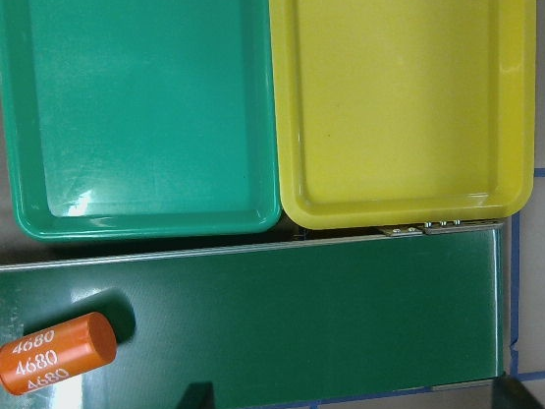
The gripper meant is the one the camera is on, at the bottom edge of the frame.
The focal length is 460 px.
Question: What is the depth value of the green tray at (138, 89) in millimeters?
Answer: Approximately 444 mm

Question: so is the orange cylinder at (46, 357) left of the tool tip or what
Reply YES or NO.
Answer: YES

Question: left or right to line up w/ the green tray at (138, 89)?
Answer: Left

Question: For alignment with the green tray at (138, 89), how much vertical motion in the tool frame does the gripper need in millimeters?
Answer: Up by 157 mm

Question: Along the approach direction, how far must the gripper still advance to reach the orange cylinder at (46, 357) in millimeters?
Answer: Approximately 214 mm

